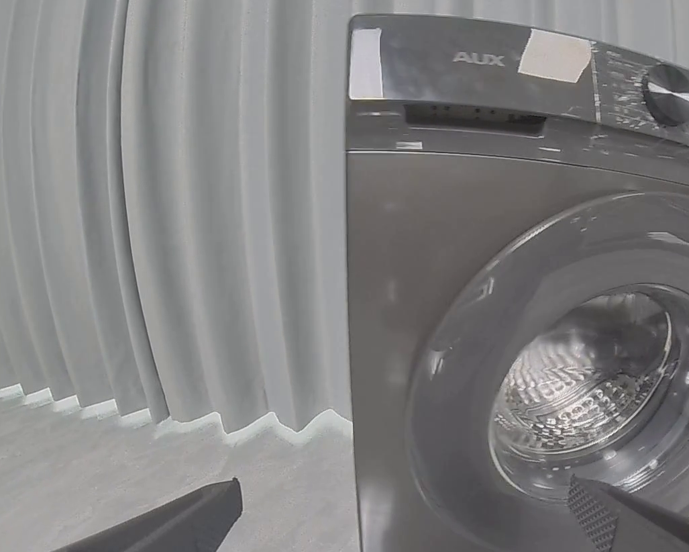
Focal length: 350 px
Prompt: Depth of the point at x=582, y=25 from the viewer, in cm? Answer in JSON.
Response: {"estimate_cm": 64.4}

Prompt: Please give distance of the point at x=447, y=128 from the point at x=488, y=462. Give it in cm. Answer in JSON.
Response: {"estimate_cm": 35.0}

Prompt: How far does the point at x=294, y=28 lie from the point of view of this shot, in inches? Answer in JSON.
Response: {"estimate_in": 29.6}

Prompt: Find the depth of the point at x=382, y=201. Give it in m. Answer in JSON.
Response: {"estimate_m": 0.304}

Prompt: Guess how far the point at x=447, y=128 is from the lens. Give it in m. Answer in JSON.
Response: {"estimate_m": 0.278}

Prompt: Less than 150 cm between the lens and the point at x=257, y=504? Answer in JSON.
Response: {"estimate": true}

